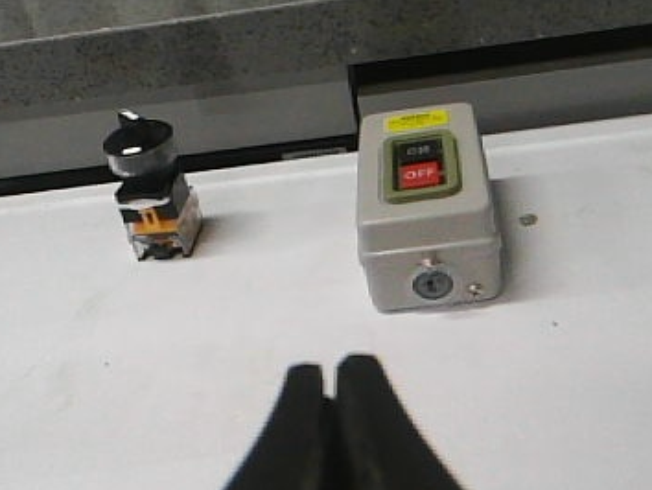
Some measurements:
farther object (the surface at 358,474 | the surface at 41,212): surface at 41,212
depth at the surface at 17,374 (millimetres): 411
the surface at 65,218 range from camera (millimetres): 520
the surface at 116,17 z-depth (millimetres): 500
